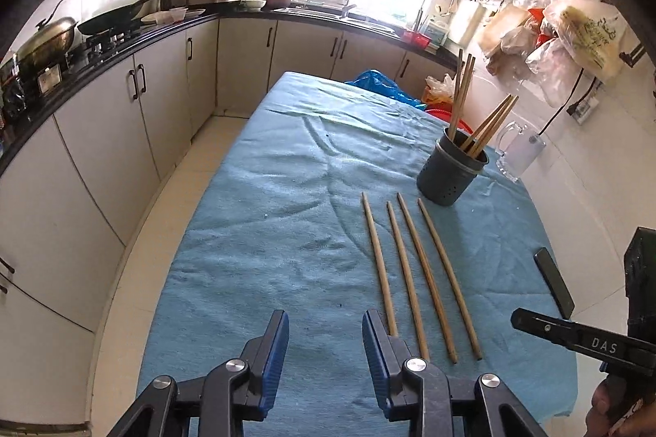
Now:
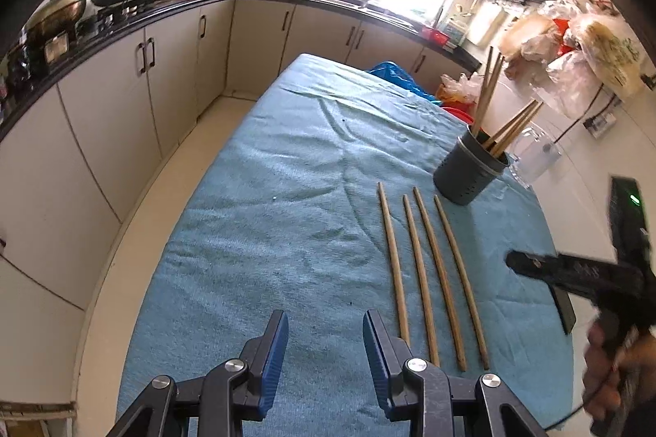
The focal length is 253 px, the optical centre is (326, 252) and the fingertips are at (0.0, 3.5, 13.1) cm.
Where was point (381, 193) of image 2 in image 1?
[365, 202]
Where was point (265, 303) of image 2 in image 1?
[263, 310]
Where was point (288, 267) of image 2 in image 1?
[282, 276]
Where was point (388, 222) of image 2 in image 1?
[372, 229]
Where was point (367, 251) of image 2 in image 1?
[354, 257]
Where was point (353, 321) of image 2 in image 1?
[343, 321]
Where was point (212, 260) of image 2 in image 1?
[213, 274]
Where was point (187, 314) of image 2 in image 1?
[193, 323]
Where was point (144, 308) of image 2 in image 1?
[154, 320]
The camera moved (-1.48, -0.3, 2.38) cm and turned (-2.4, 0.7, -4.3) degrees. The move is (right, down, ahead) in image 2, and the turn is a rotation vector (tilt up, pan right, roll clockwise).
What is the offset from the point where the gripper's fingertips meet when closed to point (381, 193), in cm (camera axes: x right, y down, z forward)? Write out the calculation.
Match in image 1: (365, 202)
Lens distortion: too large to triangulate
Estimated depth: about 28.9 cm
Right of the camera: about 6.5 cm
Down from the camera: about -6.9 cm
From the fingertips = (right, down, depth) - fingertips = (6.5, -6.9, 28.9) - (0.0, 3.5, 13.1) = (6.5, -10.4, 15.8) cm
Between the fingers? no
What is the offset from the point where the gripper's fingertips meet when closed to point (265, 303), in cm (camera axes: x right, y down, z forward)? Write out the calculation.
Match in image 1: (263, 310)
Lens distortion: small
Corrected for the turn = (263, 310) rotated by (2.4, -0.7, 4.3) degrees = (256, 294)
Disparity in x = 256 - 265 = -9 px, too small to triangulate
Estimated depth: about 19.6 cm
Right of the camera: about -4.9 cm
Down from the camera: about 4.2 cm
From the fingertips = (right, down, depth) - fingertips = (-4.9, 4.2, 19.6) - (0.0, 3.5, 13.1) = (-4.9, 0.7, 6.5) cm
Between the fingers? no
